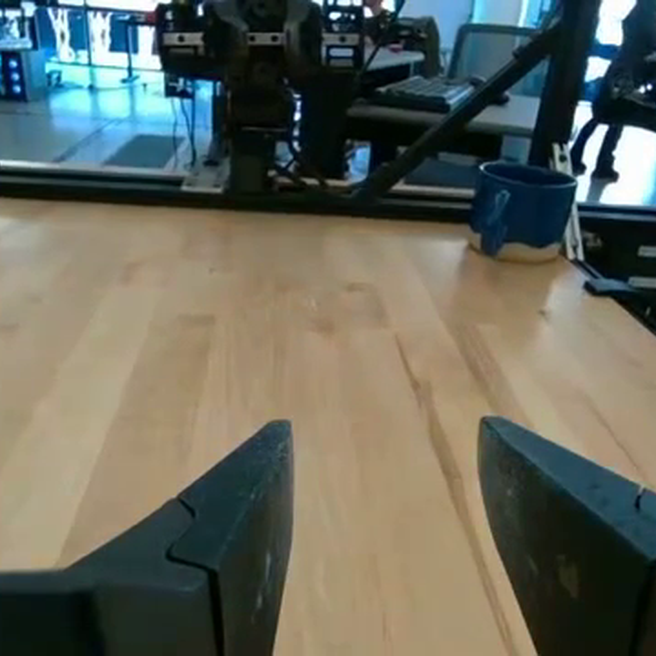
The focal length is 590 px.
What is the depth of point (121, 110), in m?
4.419
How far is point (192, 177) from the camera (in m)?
0.756
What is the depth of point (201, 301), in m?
0.487
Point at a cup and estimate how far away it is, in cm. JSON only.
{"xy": [525, 203], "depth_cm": 59.9}
